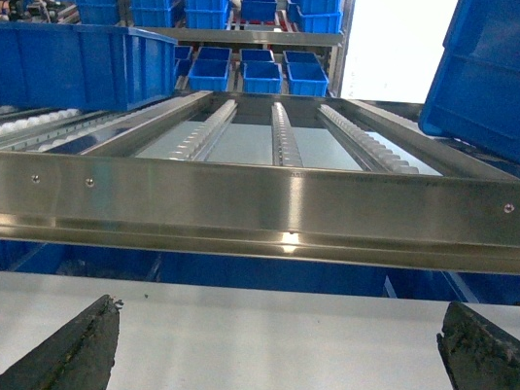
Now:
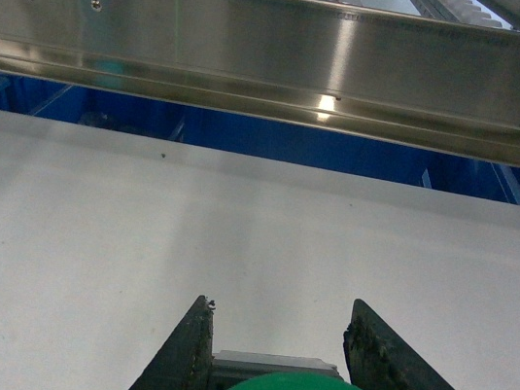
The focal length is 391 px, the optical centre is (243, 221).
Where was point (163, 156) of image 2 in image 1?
[146, 296]
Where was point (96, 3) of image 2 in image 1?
[90, 181]
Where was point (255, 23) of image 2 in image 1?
[216, 185]
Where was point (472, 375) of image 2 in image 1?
out of view
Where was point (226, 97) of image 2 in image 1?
[199, 242]
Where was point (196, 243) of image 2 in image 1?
[182, 374]
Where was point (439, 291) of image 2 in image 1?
out of view
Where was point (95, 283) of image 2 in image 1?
out of view
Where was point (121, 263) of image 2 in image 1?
out of view
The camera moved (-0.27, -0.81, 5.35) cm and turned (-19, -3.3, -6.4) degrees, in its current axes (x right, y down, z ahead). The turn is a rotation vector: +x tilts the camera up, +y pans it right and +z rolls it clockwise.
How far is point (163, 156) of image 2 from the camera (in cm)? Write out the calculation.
In image 1: (146, 296)
Lens distortion: small
Without the rotation = (146, 296) rotated by (19, 3.3, 6.4) degrees = (170, 155)
Disparity in x = 170 - 163 = 7 px, too small to triangulate
Depth by eye ≈ 41.7 cm
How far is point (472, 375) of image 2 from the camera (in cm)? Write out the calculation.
In image 1: out of view, so can't triangulate
Depth by eye ≈ 29.3 cm
